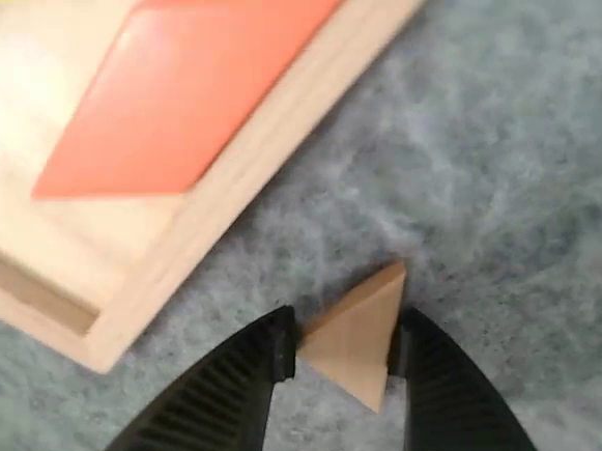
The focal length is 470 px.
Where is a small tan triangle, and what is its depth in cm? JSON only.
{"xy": [360, 305], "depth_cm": 10.8}
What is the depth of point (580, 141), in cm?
9.3
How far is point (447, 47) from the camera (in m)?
0.086
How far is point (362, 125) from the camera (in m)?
0.095
